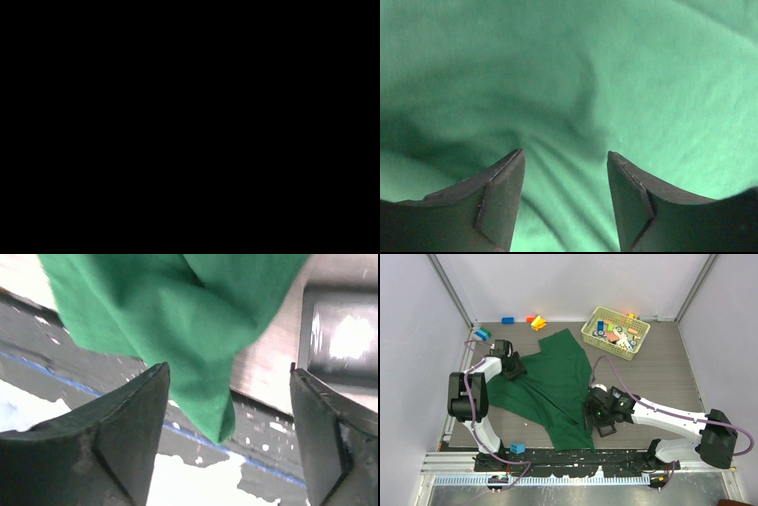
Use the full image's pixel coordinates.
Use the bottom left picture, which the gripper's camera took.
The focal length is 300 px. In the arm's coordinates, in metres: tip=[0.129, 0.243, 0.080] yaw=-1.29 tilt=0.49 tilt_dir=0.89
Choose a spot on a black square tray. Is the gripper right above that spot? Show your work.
Black square tray: pixel (365, 295)
Where the gripper would land: (256, 324)
Offset right in the image ~ 0.062 m
Offset up in the image ~ 0.028 m
Image right, in the arm's axes = (cos(yaw), sin(yaw)) = (cos(-1.29), sin(-1.29)) = (0.277, -0.961)
Image up, in the arm's axes = (-sin(yaw), cos(yaw)) = (0.961, 0.277)
Move = offset right * image right + offset up * image up = 0.062 * (0.277, -0.961) + 0.028 * (0.961, 0.277) = (0.044, -0.052) m
Goal = tip + move = (0.129, 0.243) + (0.044, -0.052) = (0.173, 0.191) m
Distance to move = sqrt(0.044**2 + (-0.052)**2) = 0.068 m
Lined up (within 0.02 m)? 0.068 >= 0.02, so no
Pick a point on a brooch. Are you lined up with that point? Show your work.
Brooch: pixel (352, 337)
Where the gripper would land: (256, 324)
Offset right in the image ~ 0.062 m
Offset up in the image ~ -0.006 m
Image right, in the arm's axes = (cos(yaw), sin(yaw)) = (cos(-1.29), sin(-1.29)) = (0.277, -0.961)
Image up, in the arm's axes = (-sin(yaw), cos(yaw)) = (0.961, 0.277)
Move = offset right * image right + offset up * image up = 0.062 * (0.277, -0.961) + (-0.006) * (0.961, 0.277) = (0.011, -0.061) m
Goal = tip + move = (0.129, 0.243) + (0.011, -0.061) = (0.140, 0.182) m
Distance to move = sqrt(0.011**2 + (-0.061)**2) = 0.062 m
Lined up (within 0.02 m)? 0.062 >= 0.02, so no
